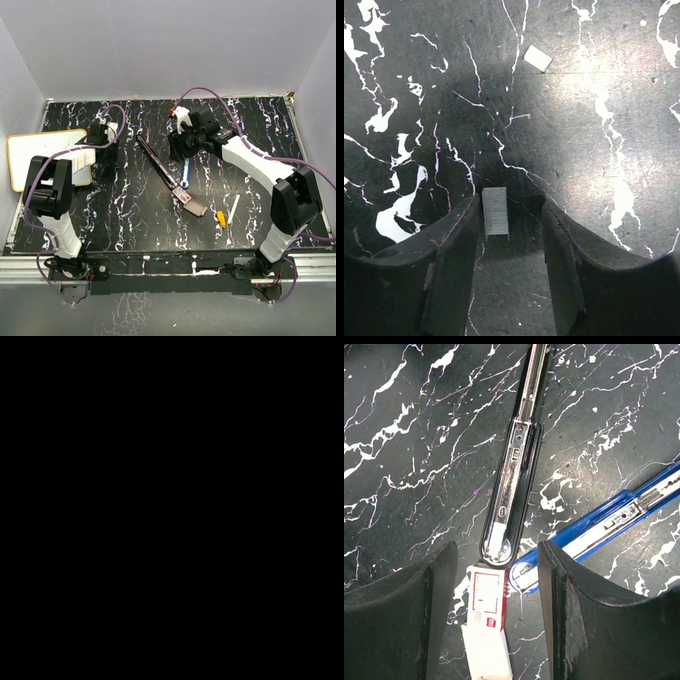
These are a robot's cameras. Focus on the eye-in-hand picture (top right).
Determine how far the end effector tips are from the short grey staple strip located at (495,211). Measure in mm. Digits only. 9
